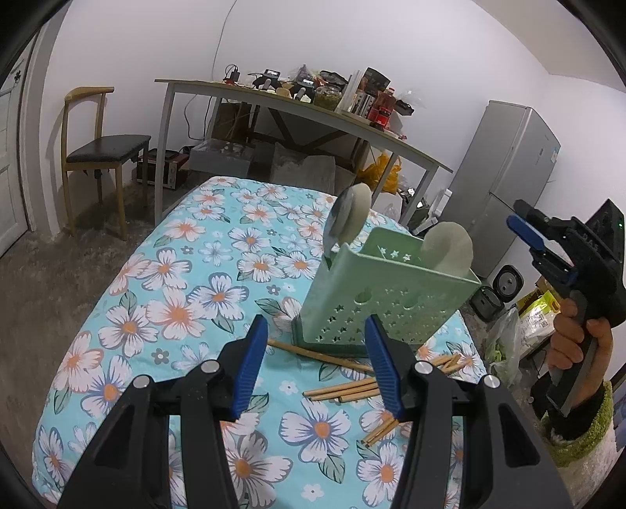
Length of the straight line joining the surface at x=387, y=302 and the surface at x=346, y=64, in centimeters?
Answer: 210.2 cm
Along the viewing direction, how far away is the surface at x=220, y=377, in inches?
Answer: 2.8 in
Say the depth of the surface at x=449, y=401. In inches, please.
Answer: 2.2 in
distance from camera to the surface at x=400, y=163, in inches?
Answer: 69.8 in
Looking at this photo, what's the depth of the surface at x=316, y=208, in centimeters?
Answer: 52.9 cm
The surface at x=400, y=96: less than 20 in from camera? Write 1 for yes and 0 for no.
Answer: 0
